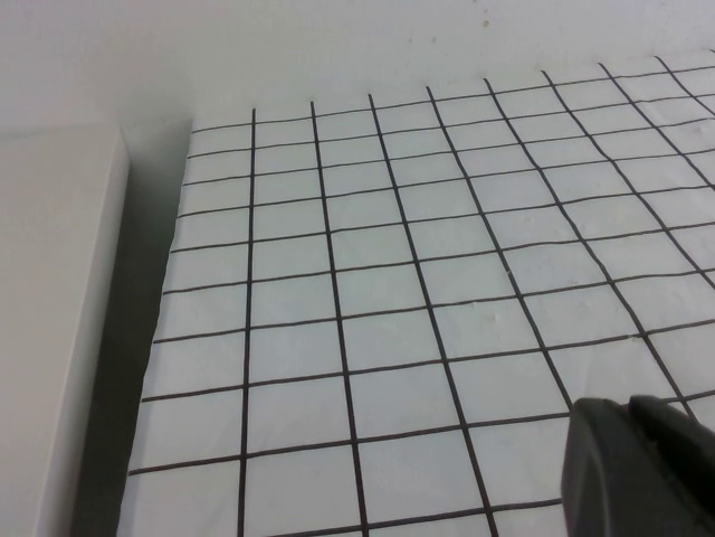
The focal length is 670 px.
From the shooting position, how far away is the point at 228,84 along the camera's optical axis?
1.800 ft

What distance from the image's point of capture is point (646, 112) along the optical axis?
0.51 meters

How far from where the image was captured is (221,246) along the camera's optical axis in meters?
0.42

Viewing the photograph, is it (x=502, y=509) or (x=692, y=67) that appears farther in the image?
(x=692, y=67)

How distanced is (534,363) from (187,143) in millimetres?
374

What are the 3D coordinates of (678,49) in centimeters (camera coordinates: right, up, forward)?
(27.5, 19.0, 58.0)

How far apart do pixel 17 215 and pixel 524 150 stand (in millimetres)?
361

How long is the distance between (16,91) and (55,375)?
286 millimetres

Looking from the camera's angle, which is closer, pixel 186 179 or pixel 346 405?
pixel 346 405

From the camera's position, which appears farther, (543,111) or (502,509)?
(543,111)

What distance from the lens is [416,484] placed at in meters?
0.28

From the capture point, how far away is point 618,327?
1.121ft

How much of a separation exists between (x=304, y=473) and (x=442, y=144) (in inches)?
11.35

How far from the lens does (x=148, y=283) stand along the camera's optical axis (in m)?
0.65

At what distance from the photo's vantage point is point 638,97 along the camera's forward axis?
1.731 feet

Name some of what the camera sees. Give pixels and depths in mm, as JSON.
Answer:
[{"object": "white block", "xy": [56, 337], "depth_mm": 373}]

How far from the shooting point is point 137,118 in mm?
557

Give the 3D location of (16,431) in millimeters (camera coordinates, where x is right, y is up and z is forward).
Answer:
(-164, -77, 323)
